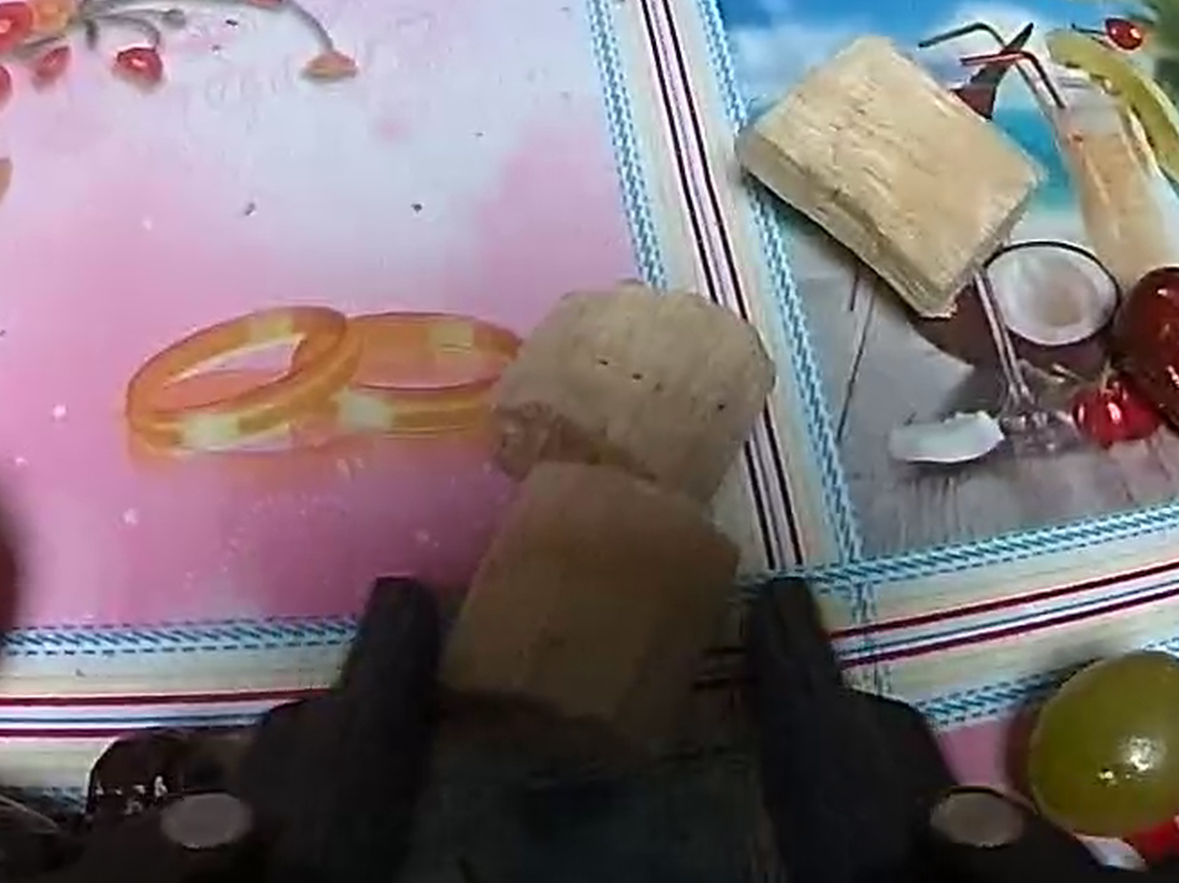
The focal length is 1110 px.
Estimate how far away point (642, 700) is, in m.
0.11
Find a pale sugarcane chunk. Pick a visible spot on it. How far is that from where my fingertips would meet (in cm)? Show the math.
Where the fingertips would meet: at (587, 612), depth ~ 13.1 cm
Pale sugarcane chunk: at (869, 146), depth ~ 14.5 cm
Forward = object depth - fingertip depth = 14.5 - 13.1 = 1.4 cm
Right of the fingertips ~ 3.8 cm
Down from the fingertips ~ -5.8 cm
Total distance = sqrt(forward**2 + right**2 + down**2) = sqrt(1.4**2 + 3.8**2 + (-5.8)**2) = 7.1 cm
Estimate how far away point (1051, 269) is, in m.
0.17
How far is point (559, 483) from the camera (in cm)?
11.8
